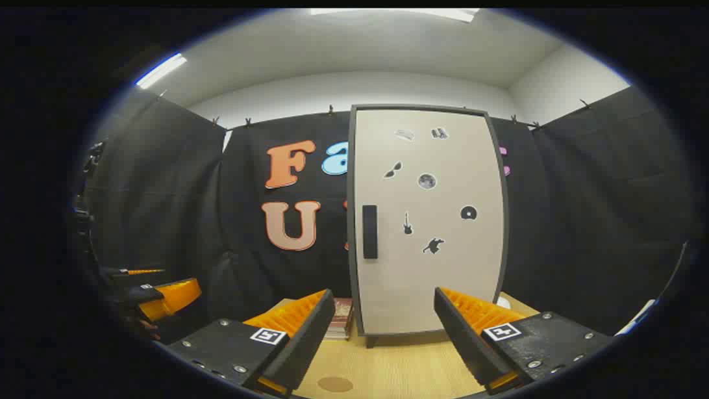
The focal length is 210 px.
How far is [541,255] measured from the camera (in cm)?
83.8

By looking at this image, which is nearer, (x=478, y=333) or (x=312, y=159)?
(x=478, y=333)

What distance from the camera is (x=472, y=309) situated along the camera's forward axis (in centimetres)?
9.1

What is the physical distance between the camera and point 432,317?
445 millimetres

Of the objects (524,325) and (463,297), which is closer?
(524,325)

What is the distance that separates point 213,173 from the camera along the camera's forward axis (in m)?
1.082

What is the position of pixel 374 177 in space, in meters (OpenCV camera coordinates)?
(0.047, -0.059, 0.490)

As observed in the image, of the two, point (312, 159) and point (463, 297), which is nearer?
point (463, 297)

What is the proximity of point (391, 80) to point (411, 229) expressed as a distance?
198.8 cm

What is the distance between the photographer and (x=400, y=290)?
462mm

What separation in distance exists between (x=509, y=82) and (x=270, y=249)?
2956 millimetres

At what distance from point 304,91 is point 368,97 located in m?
0.684

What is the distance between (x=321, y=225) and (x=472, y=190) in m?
0.812

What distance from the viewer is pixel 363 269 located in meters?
0.480

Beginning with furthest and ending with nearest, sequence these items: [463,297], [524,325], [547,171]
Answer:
[547,171], [463,297], [524,325]

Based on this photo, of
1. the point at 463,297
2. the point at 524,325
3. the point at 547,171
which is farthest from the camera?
the point at 547,171

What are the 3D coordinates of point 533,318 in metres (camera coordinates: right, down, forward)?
(0.083, 0.064, 0.054)

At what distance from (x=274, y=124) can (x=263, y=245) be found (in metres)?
0.847

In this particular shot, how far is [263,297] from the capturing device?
107.0 centimetres

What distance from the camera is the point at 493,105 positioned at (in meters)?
1.654

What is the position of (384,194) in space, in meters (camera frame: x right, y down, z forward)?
(0.069, -0.013, 0.483)

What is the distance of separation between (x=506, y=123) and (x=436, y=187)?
3.572 feet

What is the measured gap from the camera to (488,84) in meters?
1.695
